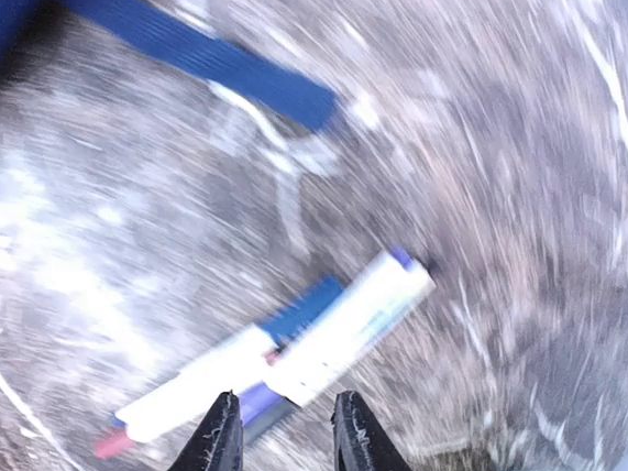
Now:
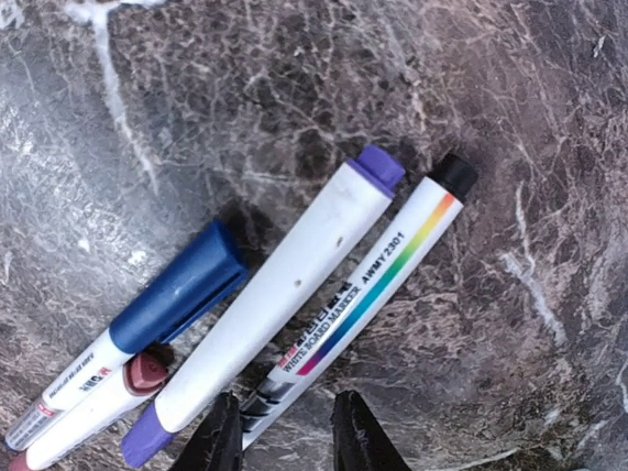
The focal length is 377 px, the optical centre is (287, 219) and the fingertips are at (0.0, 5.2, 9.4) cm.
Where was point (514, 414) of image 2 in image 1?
[463, 411]
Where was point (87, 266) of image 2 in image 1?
[245, 290]
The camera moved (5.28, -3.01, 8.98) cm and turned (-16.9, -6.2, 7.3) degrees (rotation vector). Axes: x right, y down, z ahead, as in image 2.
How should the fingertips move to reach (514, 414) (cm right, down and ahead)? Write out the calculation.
In image 1: (463, 411)
Lens distortion: large, but it mostly cancels out here
Without the rotation = (463, 411) rotated by (16.9, 6.2, -7.3) degrees = (512, 268)
Parallax in y = 268 − 414 = -146 px
Pixels from centre = 268 − 219 = 49 px
Depth = (focal length × move down − pixels from centre × move ahead) ÷ parallax = (377 × (-3.01) − 49 × 8.98) ÷ (-146) = (-1134.77 − 440.02) ÷ (-146) = -1574.79 ÷ (-146) = 10.8 cm
Right of the camera ≈ 8.3 cm
Down from the camera ≈ 7.1 cm
From the fingertips = (right, down, depth) − fingertips = (8.3, 7.1, 10.8) − (0.0, 5.2, 9.4) = (8.3, 1.9, 1.4) cm
Is that point where the fingertips would close? no
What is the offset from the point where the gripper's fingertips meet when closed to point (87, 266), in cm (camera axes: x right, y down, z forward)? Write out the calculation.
In image 1: (245, 290)
Lens distortion: too large to triangulate
Depth ≈ 9.0 cm
Right of the camera ≈ -5.3 cm
Down from the camera ≈ 1.3 cm
From the fingertips = (right, down, depth) − fingertips = (-5.3, 1.3, 9.0) − (0.0, 5.2, 9.4) = (-5.3, -3.9, -0.4) cm
Is that point where the fingertips would close? no
